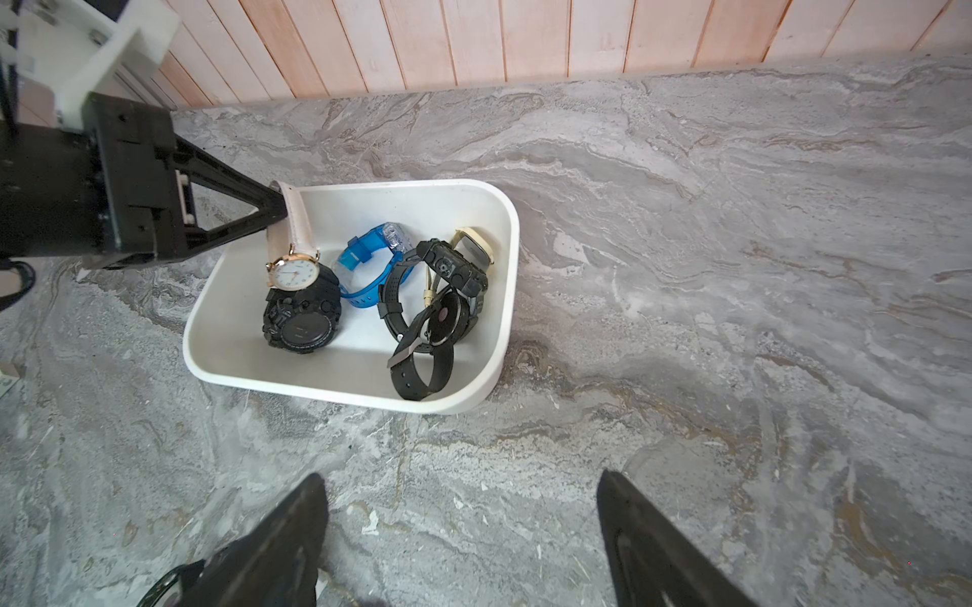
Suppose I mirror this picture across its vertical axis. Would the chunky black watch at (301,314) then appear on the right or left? Right
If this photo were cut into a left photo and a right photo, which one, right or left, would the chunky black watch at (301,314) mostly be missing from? Right
